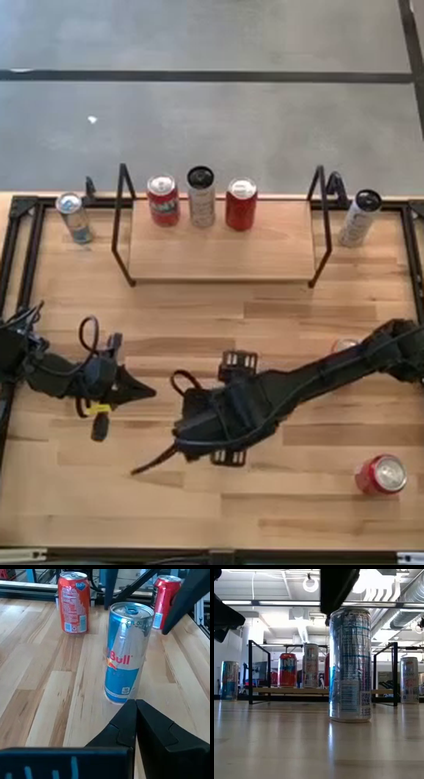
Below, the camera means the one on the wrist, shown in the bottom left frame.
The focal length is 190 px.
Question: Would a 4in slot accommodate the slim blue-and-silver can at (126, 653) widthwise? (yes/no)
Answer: yes

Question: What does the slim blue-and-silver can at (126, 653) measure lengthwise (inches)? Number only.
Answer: 5.7

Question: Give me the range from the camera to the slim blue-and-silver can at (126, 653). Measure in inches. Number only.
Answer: 9.4

